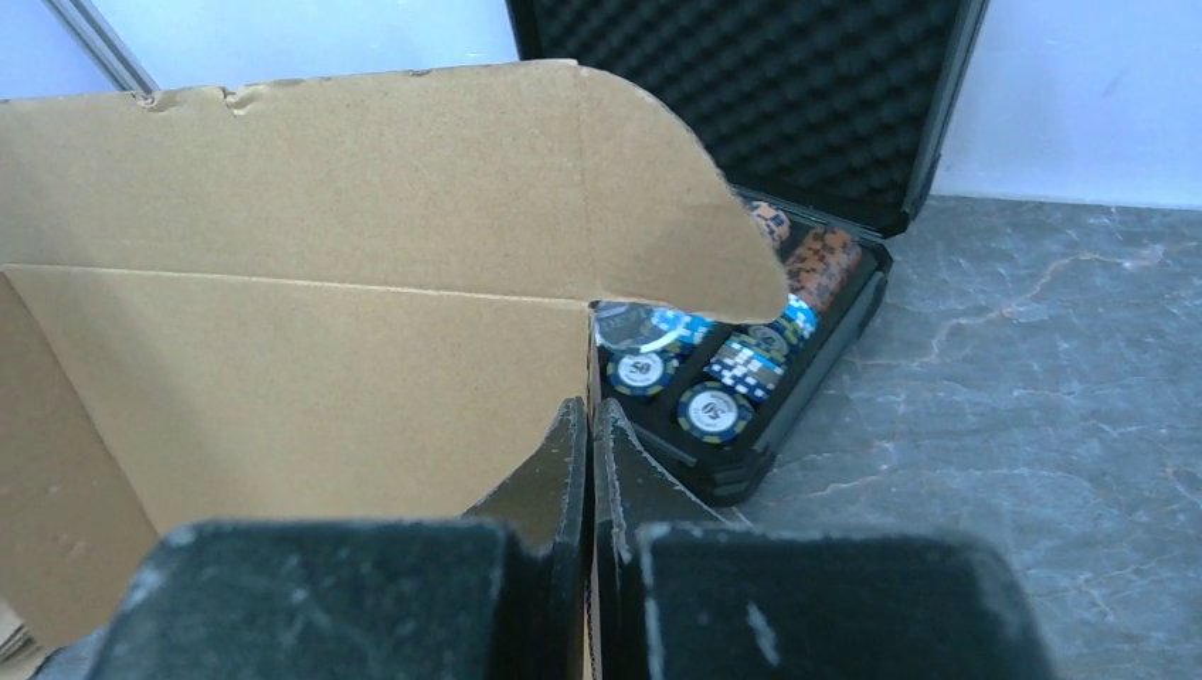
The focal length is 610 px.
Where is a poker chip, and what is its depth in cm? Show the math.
Position in the image: (715, 411)
Edges: (682, 396), (742, 430)
Size in pixels = √((742 - 682)² + (430 - 396)²) = 69 px
Physical size ≈ 3.9 cm
Depth = focal length × physical size / size in pixels = 610 × 3.9 / 69 = 34.5 cm
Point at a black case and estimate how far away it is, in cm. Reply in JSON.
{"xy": [811, 84], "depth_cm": 37.8}
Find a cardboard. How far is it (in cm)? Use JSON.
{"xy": [311, 255], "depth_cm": 17.1}
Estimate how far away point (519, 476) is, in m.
0.10
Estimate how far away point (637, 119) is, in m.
0.14
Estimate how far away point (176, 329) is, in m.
0.20
